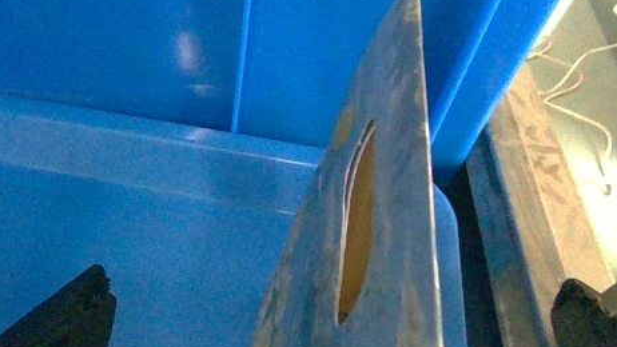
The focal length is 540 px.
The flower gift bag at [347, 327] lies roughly 0.010 metres from the fingertips.
